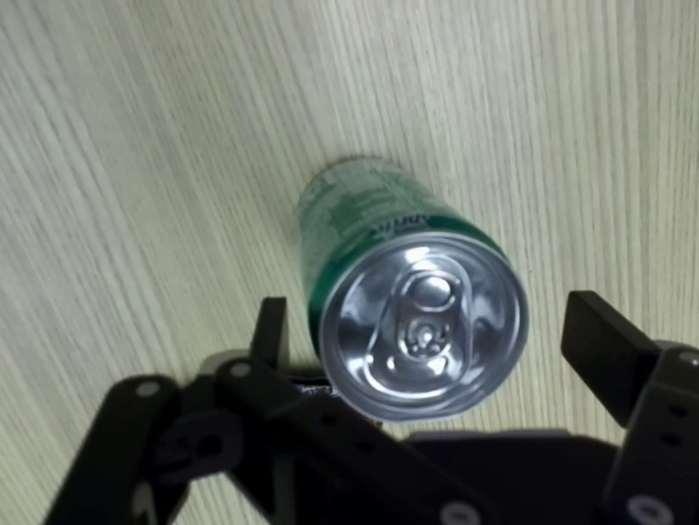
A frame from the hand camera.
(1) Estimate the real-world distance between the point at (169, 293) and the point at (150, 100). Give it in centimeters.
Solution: approximately 8.2 cm
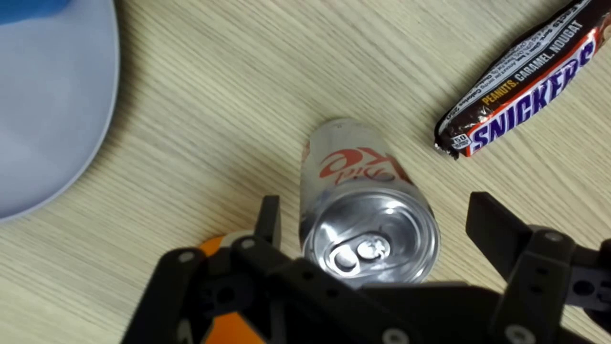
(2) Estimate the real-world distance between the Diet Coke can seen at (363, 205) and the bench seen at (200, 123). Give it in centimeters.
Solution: approximately 13.7 cm
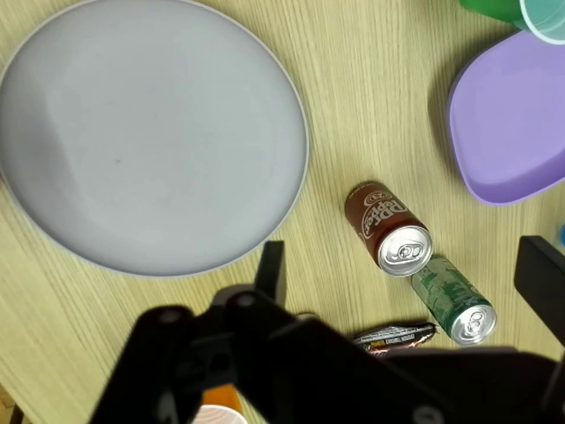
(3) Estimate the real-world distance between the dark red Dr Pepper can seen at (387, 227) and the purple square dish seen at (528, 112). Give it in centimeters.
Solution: approximately 22.5 cm
